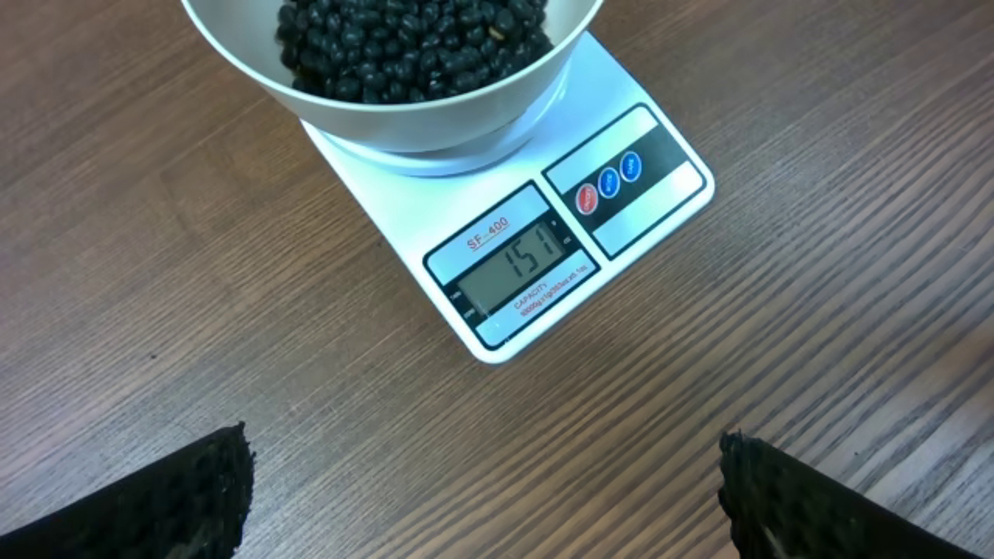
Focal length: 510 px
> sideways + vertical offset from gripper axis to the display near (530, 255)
0.016 m to the right, then 0.023 m down
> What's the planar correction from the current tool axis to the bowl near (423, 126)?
0.027 m to the left, then 0.042 m up
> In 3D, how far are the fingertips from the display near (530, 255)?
0.155 m
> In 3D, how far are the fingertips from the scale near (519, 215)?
0.163 m
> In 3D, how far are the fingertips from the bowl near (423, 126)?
0.126 m
